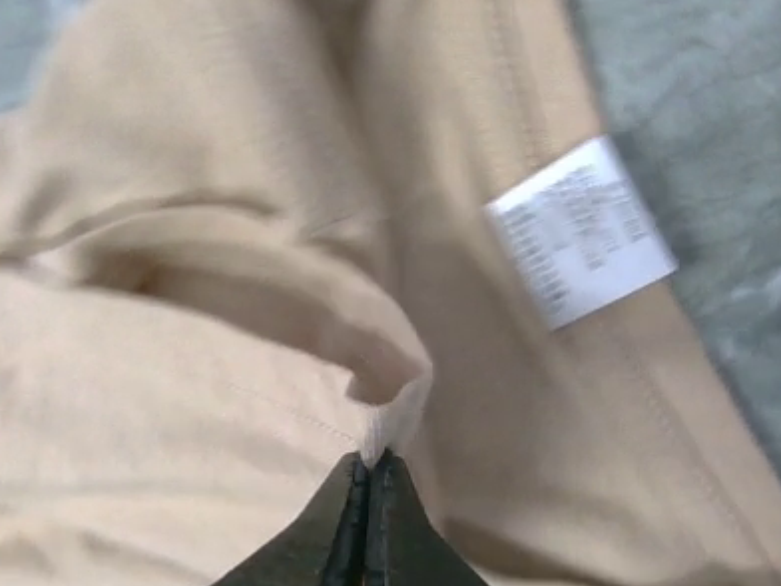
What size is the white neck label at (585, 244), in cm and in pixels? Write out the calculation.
Real size ≈ 3.0 cm
Endpoints: (544, 170), (615, 299)
Apparent size = √((615 − 544)² + (299 − 170)²) = 147 px
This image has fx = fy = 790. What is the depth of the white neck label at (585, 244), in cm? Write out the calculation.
Distance from the camera = focal length × real size / apparent size = 790 × 3.0 / 147 = 16.1 cm
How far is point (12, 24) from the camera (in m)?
0.21
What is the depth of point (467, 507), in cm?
20.1
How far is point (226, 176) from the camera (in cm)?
18.4
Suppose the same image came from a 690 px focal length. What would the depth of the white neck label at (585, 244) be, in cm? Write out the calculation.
Distance from the camera = focal length × real size / apparent size = 690 × 3.0 / 147 = 14.1 cm
